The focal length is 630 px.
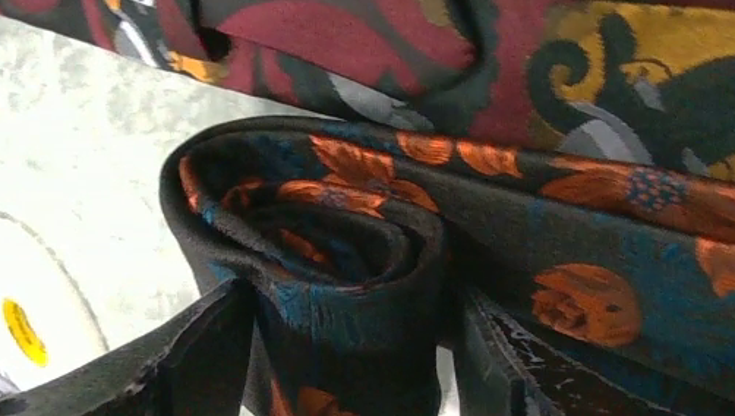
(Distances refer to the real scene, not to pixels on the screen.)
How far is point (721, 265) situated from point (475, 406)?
1.92 inches

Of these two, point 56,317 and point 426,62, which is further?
point 56,317

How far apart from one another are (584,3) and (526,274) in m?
0.054

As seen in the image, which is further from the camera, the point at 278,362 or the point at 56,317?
the point at 56,317

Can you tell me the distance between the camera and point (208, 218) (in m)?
0.148

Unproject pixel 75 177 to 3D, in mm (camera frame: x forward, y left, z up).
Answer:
(255, 117, 12)

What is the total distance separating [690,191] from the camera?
0.352ft

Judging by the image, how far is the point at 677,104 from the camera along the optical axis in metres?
0.109

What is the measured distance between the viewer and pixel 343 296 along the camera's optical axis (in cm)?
12.0

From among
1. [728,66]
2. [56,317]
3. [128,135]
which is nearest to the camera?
[728,66]

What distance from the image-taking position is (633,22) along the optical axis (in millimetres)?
109

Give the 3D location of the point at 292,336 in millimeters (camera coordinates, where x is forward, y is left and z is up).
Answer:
(128, 15, -26)

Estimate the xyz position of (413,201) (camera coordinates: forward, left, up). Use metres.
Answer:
(0.143, -0.010, 0.001)

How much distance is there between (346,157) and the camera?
0.488 ft

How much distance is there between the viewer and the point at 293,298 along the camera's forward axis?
0.124m

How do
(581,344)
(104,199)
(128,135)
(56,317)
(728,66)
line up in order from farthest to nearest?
(56,317)
(104,199)
(128,135)
(581,344)
(728,66)

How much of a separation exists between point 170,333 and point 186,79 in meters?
0.107

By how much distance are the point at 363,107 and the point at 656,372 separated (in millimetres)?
86

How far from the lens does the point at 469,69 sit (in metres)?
0.129

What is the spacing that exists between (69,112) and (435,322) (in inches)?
6.83

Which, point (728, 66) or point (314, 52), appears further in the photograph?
point (314, 52)

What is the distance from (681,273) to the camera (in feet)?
0.358

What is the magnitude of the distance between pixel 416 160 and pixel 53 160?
0.604 feet
